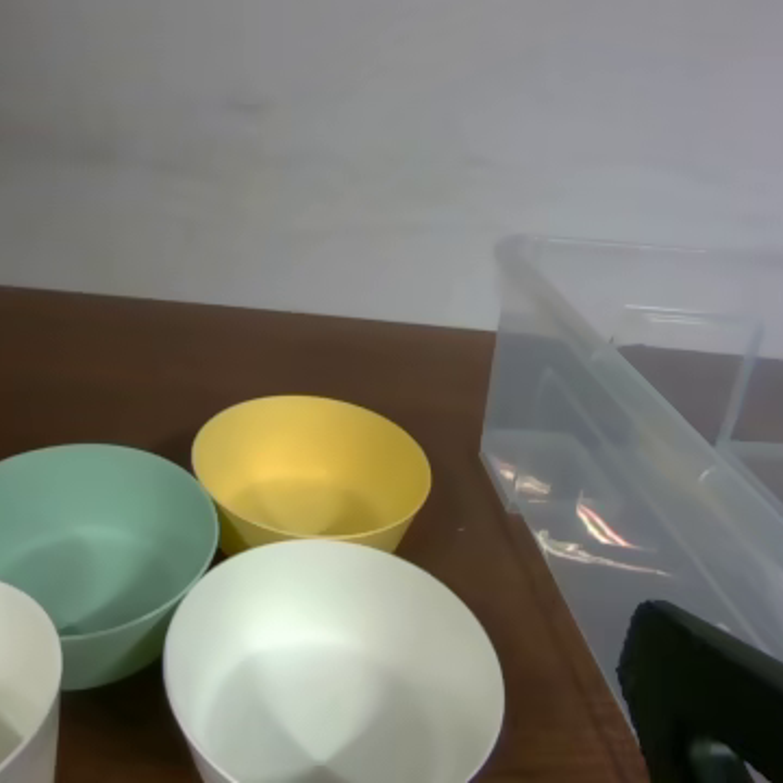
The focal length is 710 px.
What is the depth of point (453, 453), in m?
0.46
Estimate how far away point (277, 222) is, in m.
0.59
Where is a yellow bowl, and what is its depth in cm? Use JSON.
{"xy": [314, 470], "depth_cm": 40.9}
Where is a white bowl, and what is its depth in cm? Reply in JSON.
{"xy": [338, 681], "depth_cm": 28.7}
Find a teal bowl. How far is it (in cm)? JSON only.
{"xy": [81, 523], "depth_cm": 34.8}
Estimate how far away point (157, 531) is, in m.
0.34
